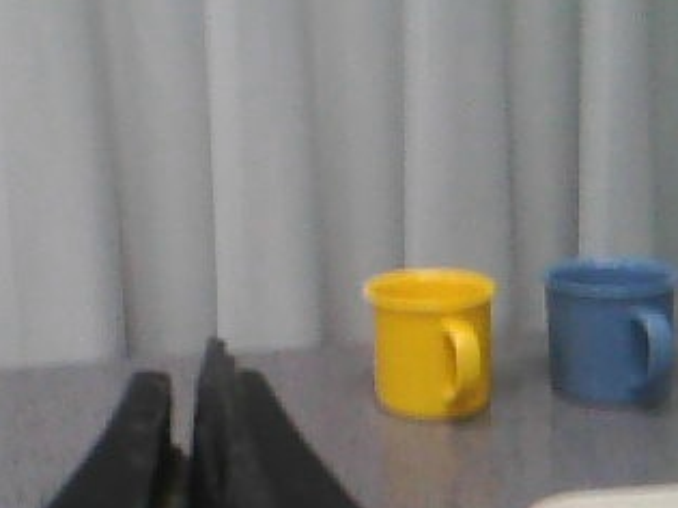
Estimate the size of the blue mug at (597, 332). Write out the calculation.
Actual span: about 6.9 cm
Edge pixels: (549, 332), (672, 332)
Apparent span = 672 - 549 = 123 px
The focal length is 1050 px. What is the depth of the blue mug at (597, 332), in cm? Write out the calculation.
Distance = focal length * actual span / apparent span = 1050 * 6.9 / 123 = 58.9 cm
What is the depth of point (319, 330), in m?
0.764
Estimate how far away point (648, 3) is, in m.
0.722
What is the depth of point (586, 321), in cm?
59.9
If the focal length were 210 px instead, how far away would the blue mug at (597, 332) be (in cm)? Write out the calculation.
Distance = focal length * actual span / apparent span = 210 * 6.9 / 123 = 11.8 cm
